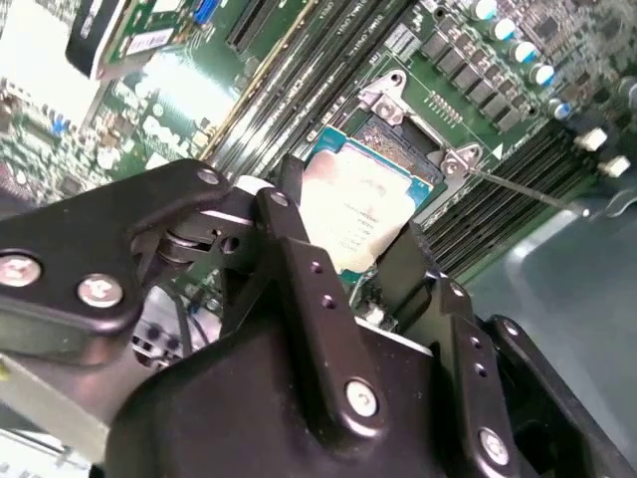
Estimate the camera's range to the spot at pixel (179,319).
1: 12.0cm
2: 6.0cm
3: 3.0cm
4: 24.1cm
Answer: 4
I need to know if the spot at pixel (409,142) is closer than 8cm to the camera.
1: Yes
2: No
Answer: 2
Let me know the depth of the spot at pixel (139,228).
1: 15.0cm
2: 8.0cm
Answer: 2
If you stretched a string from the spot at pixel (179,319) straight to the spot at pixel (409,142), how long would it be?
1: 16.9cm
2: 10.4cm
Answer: 1
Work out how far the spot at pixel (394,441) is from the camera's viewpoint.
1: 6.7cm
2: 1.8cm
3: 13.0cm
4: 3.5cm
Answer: 1
